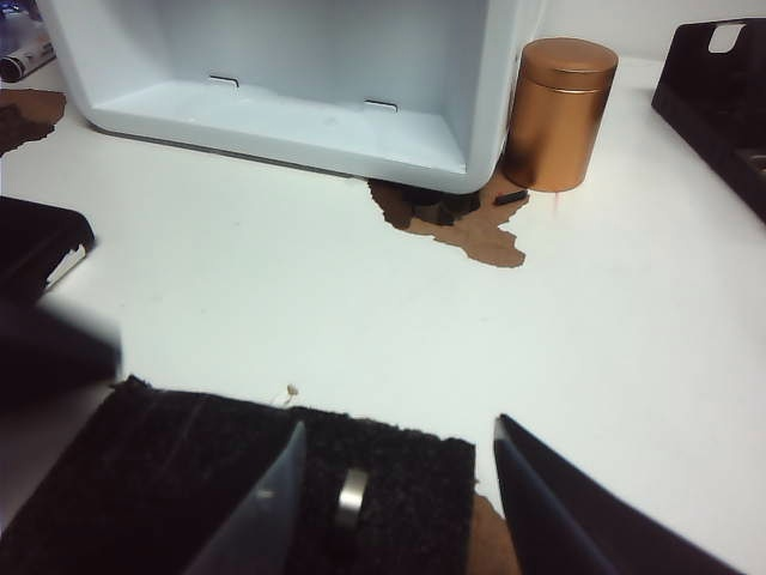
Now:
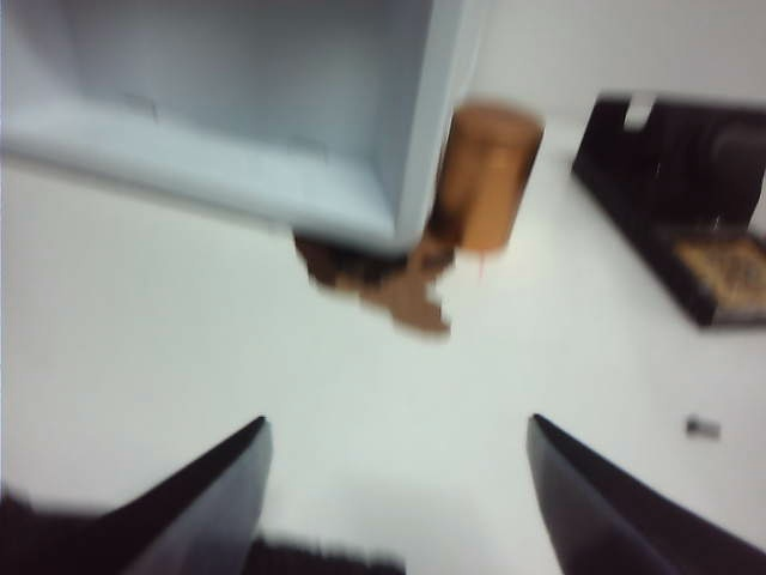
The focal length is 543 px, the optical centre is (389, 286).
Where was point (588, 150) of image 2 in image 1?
[665, 77]
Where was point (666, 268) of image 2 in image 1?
[754, 191]
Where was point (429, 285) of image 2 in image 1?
[502, 221]
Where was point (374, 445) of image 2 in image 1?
[454, 363]
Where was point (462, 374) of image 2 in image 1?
[538, 301]
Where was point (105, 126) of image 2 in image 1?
[196, 100]
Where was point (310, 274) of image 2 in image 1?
[387, 219]
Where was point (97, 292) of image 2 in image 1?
[202, 244]
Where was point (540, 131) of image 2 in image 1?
[609, 56]
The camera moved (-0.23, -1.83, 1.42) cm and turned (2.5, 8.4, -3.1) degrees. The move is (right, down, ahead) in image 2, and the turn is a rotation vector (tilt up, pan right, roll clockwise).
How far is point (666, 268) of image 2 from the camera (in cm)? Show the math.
In image 1: (754, 191)
Lens distortion: small
Without the rotation = (754, 191) rotated by (-2.5, -8.4, 3.1) degrees = (650, 238)
Parallax in y = 238 - 268 = -30 px
Pixels from centre = 238 - 286 = -48 px
Depth = (focal length * move down - pixels from centre * move ahead) / parallax = (543 * (-1.83) - (-48) * 1.42) / (-30) = (-993.69 - (-68.16)) / (-30) = -925.53 / (-30) = 30.9 cm
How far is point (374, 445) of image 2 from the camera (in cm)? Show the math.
In image 1: (454, 363)
Lens distortion: small
Without the rotation = (454, 363) rotated by (-2.5, -8.4, 3.1) degrees = (369, 388)
Parallax in y = 388 - 445 = -57 px
Pixels from centre = 388 - 286 = 102 px
Depth = (focal length * move down - pixels from centre * move ahead) / parallax = (543 * (-1.83) - 102 * 1.42) / (-57) = (-993.69 - 144.84) / (-57) = -1138.53 / (-57) = 20.0 cm
